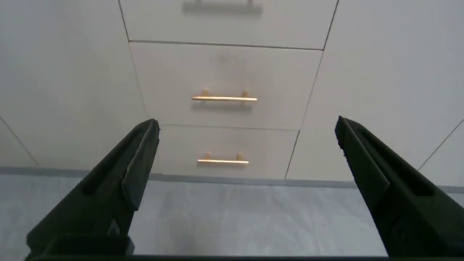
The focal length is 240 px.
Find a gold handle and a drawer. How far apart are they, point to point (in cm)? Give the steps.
Gold handle: at (205, 97), depth ≈ 59.5 cm
Drawer: at (270, 22), depth ≈ 48.1 cm
Offset across the image ≈ 19.8 cm
Depth offset = 59.5 − 48.1 = 11.4 cm
Straight-line distance = √(offset across the image² + depth offset²) = √(19.8² + 11.4²) = 22.8 cm
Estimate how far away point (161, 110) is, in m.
0.643
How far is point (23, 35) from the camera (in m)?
0.503
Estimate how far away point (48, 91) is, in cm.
60.8
